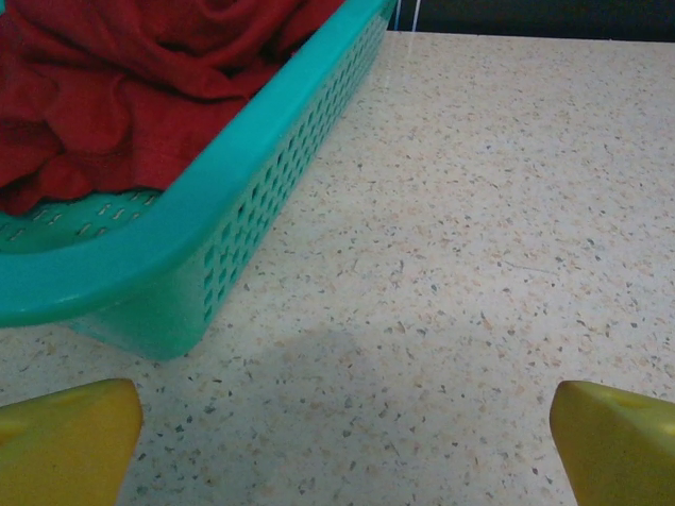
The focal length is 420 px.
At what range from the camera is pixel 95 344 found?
17.0cm

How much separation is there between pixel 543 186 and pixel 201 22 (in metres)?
0.210

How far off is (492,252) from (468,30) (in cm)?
30.6

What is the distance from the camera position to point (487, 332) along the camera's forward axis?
0.608 feet

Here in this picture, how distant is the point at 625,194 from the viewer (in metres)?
0.254

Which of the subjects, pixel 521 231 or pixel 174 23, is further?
pixel 521 231

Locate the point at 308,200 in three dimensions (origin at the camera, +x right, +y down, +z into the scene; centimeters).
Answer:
(-1.6, -3.0, 23.3)

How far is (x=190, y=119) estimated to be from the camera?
19.6cm

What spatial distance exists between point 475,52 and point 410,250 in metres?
0.255

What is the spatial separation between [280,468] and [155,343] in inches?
2.42

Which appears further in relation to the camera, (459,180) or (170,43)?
(459,180)

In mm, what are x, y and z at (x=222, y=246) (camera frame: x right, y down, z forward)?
(-39, -2, 139)

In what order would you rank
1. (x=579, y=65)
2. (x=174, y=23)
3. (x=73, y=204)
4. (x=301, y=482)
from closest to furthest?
(x=301, y=482)
(x=174, y=23)
(x=73, y=204)
(x=579, y=65)

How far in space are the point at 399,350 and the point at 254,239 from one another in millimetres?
80

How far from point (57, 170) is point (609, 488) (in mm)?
243

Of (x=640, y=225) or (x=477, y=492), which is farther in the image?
(x=640, y=225)

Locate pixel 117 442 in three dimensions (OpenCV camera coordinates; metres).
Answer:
(-0.047, 0.040, 0.087)

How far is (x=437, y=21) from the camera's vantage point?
40.9 cm

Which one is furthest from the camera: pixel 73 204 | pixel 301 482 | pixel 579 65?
pixel 579 65

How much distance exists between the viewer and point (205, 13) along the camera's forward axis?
0.586 feet

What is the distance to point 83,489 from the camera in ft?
0.250

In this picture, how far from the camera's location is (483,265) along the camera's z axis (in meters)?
0.210

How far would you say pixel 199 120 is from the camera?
0.197 meters
